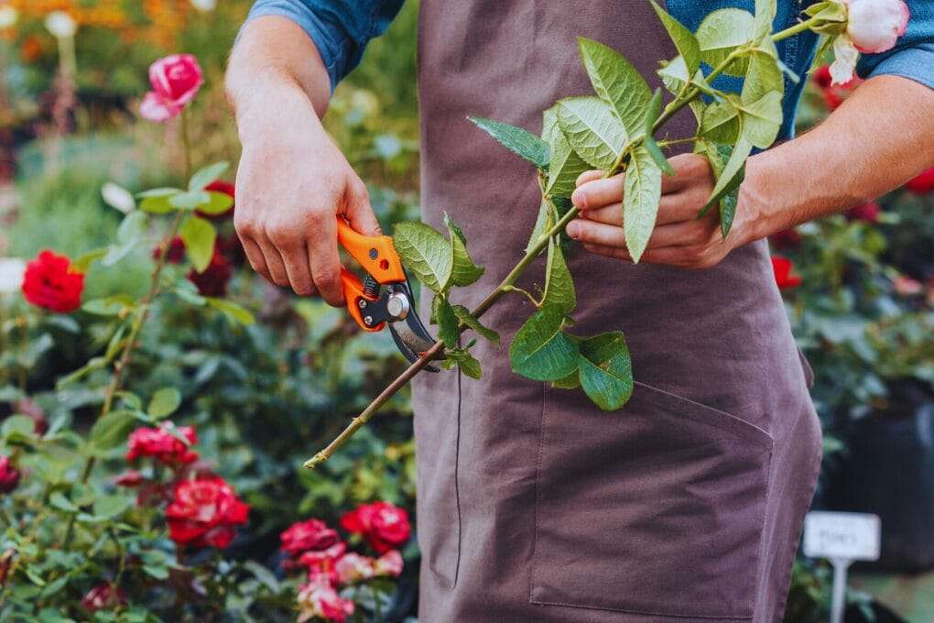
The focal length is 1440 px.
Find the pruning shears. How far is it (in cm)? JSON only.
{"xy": [382, 292], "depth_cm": 98.2}
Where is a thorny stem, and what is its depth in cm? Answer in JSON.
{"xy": [524, 260], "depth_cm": 89.8}
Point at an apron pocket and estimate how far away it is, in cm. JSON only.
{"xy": [649, 507], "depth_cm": 101.0}
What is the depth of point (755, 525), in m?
1.028
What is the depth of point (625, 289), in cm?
100.1
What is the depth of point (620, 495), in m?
1.015
